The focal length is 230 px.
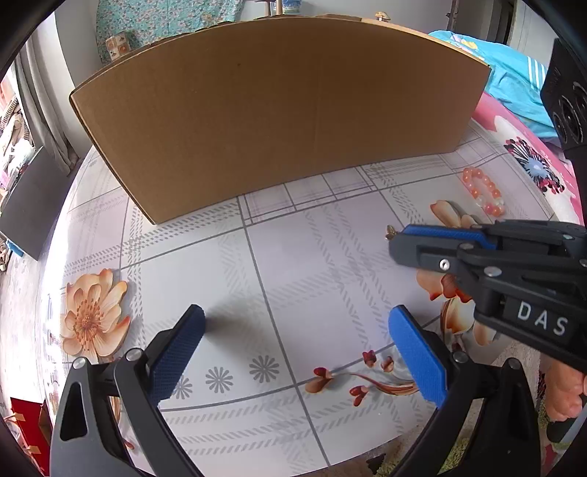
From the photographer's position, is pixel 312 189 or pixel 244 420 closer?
pixel 244 420

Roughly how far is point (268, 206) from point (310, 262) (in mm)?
49

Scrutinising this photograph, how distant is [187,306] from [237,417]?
0.221 ft

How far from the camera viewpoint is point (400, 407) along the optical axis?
0.086m

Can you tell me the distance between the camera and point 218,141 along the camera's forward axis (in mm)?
108

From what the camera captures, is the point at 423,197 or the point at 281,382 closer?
the point at 281,382

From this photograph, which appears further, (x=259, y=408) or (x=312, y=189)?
(x=312, y=189)

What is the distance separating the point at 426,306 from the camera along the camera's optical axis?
4.45 inches

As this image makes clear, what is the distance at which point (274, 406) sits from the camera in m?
0.091

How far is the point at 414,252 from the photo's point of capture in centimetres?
10.6

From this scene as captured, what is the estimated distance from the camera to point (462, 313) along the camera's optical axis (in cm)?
10.8

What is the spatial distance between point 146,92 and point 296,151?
0.096m

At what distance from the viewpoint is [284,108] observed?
103mm

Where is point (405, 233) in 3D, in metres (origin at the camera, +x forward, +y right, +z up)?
(0.116, 0.063, 0.008)

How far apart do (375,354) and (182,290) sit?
0.114 m

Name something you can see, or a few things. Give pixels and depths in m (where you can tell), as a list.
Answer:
- large brown cardboard box [279,117]: 0.108 m
- floral tablecloth [294,264]: 0.128 m
- pink blanket [532,161]

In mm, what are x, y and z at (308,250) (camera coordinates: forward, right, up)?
(133, 9, -1)

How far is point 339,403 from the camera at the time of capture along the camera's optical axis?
0.297 feet
